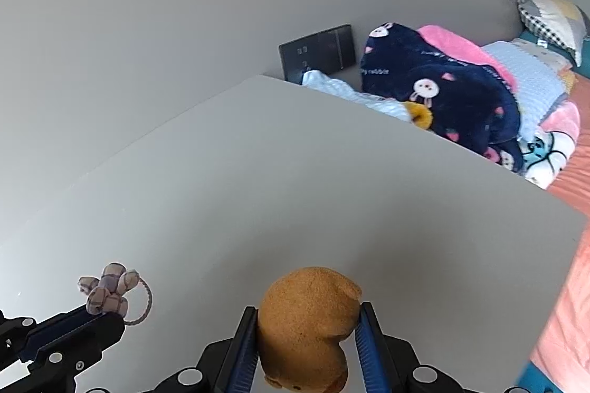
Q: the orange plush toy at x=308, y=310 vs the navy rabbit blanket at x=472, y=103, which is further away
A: The navy rabbit blanket.
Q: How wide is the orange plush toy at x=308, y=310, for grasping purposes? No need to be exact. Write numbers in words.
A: Three centimetres.
